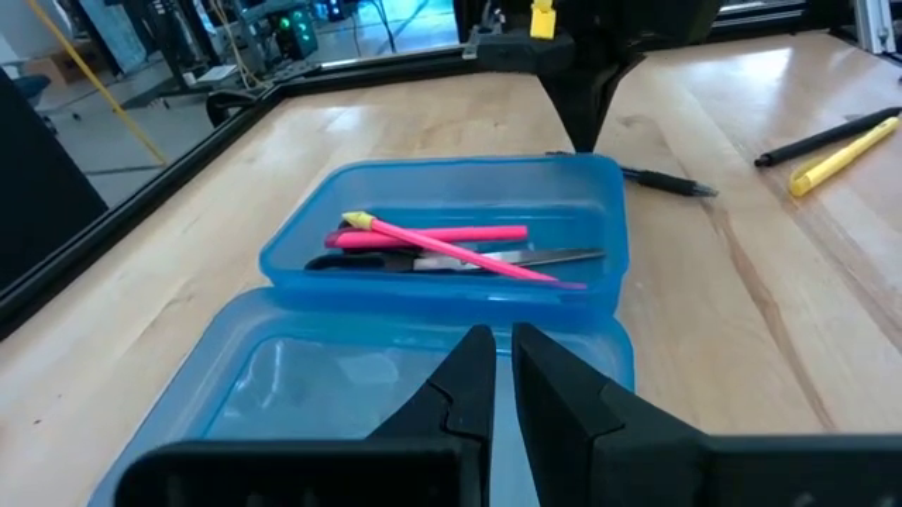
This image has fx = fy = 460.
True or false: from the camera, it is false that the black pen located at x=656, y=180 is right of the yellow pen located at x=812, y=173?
true
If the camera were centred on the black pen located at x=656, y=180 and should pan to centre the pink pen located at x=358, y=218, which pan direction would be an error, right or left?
right
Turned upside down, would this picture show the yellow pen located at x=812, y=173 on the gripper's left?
yes
